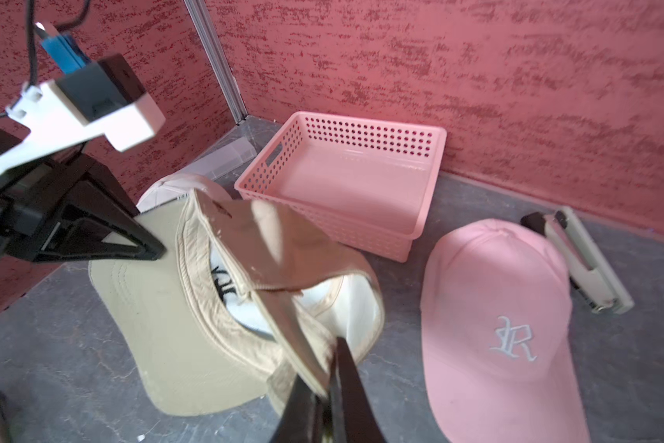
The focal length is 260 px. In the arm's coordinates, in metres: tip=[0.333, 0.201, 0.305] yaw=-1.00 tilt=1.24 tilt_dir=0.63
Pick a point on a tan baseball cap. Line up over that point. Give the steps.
Tan baseball cap: at (182, 331)
Spot straight below the gripper: (325, 353)
Error right in the picture ~ -0.159 m
Error up in the picture ~ 0.060 m
Picture right, in the arm's axes = (cos(yaw), sin(yaw)) = (cos(-1.00), sin(-1.00)) = (0.540, -0.841)
Picture up, in the arm's axes = (-sin(yaw), cos(yaw)) = (0.841, 0.540)
Move = error right * picture right + error up * picture up = -0.159 * (0.540, -0.841) + 0.060 * (0.841, 0.540) = (-0.035, 0.166) m
Target = tip + move = (0.333, 0.201) + (-0.035, 0.166) = (0.298, 0.367) m
Distance to move = sqrt((-0.035)**2 + 0.166**2) = 0.170 m
Lined up before the move (within 0.02 m)? 0.170 >= 0.02, so no
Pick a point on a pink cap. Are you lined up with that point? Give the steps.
Pink cap: at (496, 323)
Spot straight below the gripper: (325, 353)
Error right in the picture ~ 0.151 m
Error up in the picture ~ 0.084 m
Picture right, in the arm's axes = (cos(yaw), sin(yaw)) = (cos(-1.00), sin(-1.00)) = (0.540, -0.841)
Picture up, in the arm's axes = (-sin(yaw), cos(yaw)) = (0.841, 0.540)
Move = error right * picture right + error up * picture up = 0.151 * (0.540, -0.841) + 0.084 * (0.841, 0.540) = (0.152, -0.082) m
Target = tip + move = (0.333, 0.201) + (0.152, -0.082) = (0.485, 0.119) m
Distance to move = sqrt(0.152**2 + (-0.082)**2) = 0.173 m
Lined up (within 0.02 m)? 0.173 >= 0.02, so no
